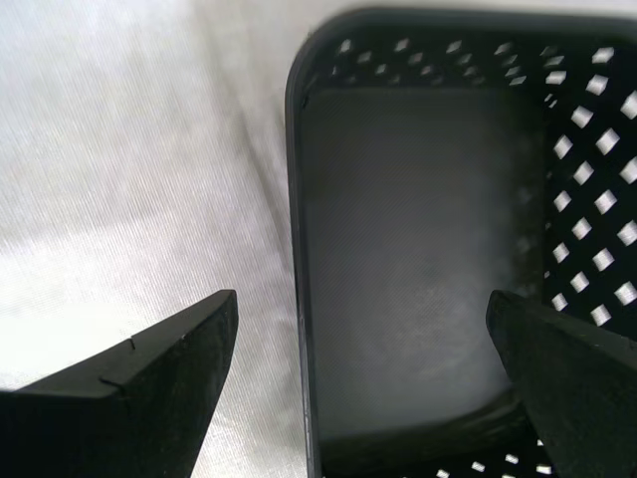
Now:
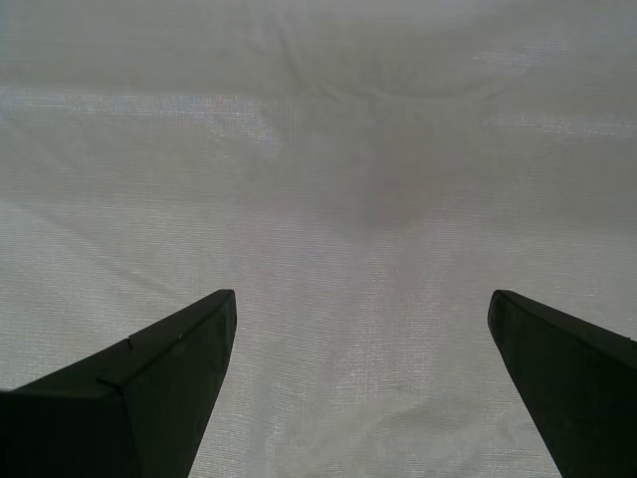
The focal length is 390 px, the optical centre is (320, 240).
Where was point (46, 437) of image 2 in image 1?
on the gripper
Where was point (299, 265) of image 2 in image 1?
out of view
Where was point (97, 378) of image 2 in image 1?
on the gripper
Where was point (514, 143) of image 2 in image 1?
out of view
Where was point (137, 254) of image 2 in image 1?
out of view
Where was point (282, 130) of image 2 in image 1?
out of view
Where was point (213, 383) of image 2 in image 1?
on the gripper
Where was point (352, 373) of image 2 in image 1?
out of view
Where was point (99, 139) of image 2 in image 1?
out of view
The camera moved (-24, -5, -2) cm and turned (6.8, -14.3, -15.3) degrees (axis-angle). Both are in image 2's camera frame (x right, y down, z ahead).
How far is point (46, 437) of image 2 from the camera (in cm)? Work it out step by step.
Match in image 1: it moves with the camera, so can't triangulate
Depth ≈ 4.3 cm
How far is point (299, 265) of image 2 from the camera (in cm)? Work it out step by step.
Match in image 1: out of view, so can't triangulate
Depth ≈ 21.2 cm
